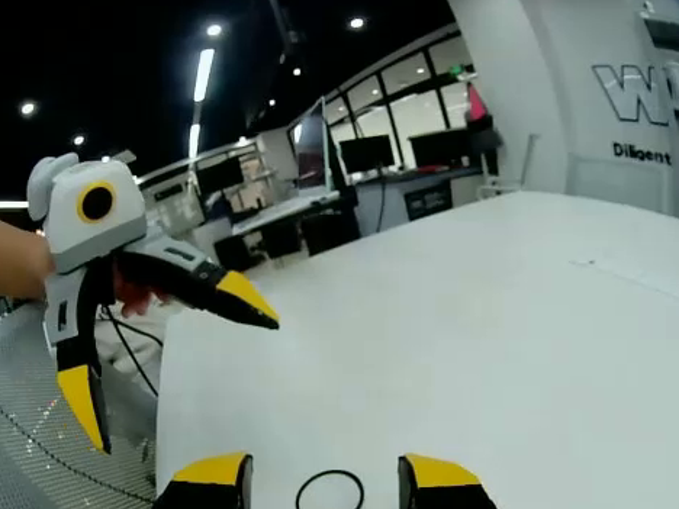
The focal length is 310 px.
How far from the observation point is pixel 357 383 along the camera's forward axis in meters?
0.246

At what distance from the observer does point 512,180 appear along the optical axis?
2.056m

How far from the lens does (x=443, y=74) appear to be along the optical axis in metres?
2.881

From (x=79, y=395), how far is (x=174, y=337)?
364mm

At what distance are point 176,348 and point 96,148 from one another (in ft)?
13.905

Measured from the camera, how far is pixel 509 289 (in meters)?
0.341

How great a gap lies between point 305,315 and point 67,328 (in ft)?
0.989

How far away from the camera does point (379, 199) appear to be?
2.095 m

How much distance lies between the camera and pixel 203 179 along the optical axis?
128.09 inches

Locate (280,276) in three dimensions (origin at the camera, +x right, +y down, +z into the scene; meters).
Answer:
(-0.114, 0.041, 0.588)

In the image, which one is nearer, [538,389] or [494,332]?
[538,389]

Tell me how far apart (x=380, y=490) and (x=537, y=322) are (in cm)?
22.9

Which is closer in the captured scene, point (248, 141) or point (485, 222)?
point (485, 222)

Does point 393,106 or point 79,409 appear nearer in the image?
point 79,409

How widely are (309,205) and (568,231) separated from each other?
1.875 feet

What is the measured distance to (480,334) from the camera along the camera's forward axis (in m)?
0.271

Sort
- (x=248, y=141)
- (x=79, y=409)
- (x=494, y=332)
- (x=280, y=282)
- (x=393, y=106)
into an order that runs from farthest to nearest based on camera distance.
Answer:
(x=248, y=141) > (x=393, y=106) > (x=280, y=282) > (x=494, y=332) > (x=79, y=409)

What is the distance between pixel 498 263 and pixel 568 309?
0.163 meters

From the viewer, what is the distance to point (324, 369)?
27.6cm

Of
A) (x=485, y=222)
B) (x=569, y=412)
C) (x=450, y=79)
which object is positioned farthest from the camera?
(x=450, y=79)

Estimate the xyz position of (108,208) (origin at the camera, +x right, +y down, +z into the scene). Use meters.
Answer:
(-0.150, -0.037, 0.159)

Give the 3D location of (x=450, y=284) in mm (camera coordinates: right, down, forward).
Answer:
(148, 37, 389)

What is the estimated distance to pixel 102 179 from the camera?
0.495ft
